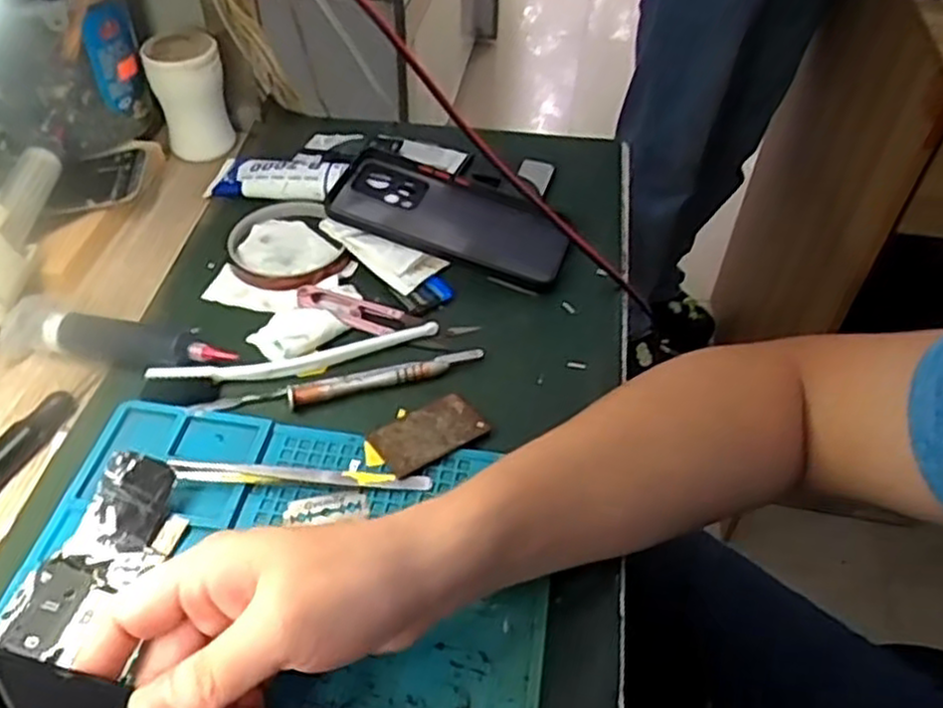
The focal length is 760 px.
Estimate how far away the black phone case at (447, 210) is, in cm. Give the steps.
Edge pixels: (339, 179), (565, 257)
Real size parallel to the image plane ~ 16.7 cm
Apparent size = sqrt((565 - 339)**2 + (257 - 179)**2) = 239 px
Distance from the camera = focal length * real size / apparent size = 760 * 16.7 / 239 = 53.1 cm
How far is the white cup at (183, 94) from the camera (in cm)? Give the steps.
Edge pixels: (176, 31), (206, 162)
Real size parallel to the image plane ~ 10.5 cm
Apparent size = sqrt((206 - 176)**2 + (162 - 31)**2) = 134 px
Distance from the camera = focal length * real size / apparent size = 760 * 10.5 / 134 = 59.6 cm
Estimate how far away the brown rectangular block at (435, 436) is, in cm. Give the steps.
Edge pixels: (380, 458), (475, 408)
Real size parallel to the image plane ~ 5.9 cm
Apparent size = sqrt((475 - 380)**2 + (458 - 408)**2) = 107 px
Distance from the camera = focal length * real size / apparent size = 760 * 5.9 / 107 = 41.9 cm
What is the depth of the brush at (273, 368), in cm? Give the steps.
Edge pixels: (147, 379), (438, 330)
Real size parallel to the image plane ~ 17.5 cm
Apparent size = sqrt((438 - 147)**2 + (379 - 330)**2) = 295 px
Distance from the camera = focal length * real size / apparent size = 760 * 17.5 / 295 = 45.1 cm
